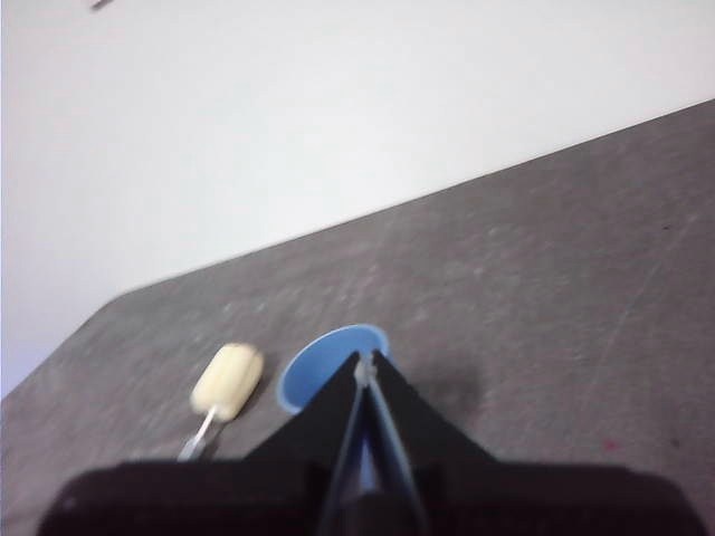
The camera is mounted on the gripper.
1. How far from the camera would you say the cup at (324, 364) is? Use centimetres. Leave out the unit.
38.0
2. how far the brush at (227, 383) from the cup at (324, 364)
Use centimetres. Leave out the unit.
17.6
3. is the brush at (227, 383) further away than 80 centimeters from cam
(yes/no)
No
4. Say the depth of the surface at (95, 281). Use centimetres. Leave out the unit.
106.2
